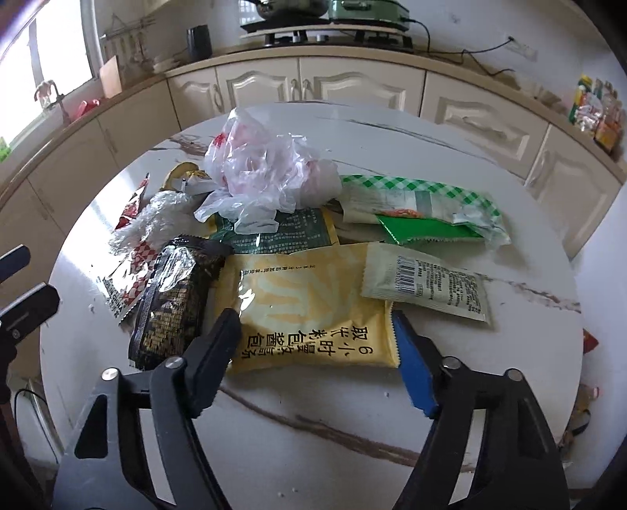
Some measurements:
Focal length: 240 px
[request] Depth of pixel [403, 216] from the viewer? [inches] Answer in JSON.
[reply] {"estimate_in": 6.2}
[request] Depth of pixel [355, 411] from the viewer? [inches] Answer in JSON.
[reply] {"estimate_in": 3.8}
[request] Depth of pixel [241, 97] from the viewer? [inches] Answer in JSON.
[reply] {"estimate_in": 33.1}
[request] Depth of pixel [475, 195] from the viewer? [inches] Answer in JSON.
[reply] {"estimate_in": 6.6}
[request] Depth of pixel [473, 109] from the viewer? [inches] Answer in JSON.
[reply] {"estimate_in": 19.6}
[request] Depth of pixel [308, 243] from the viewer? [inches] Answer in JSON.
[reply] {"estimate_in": 6.0}
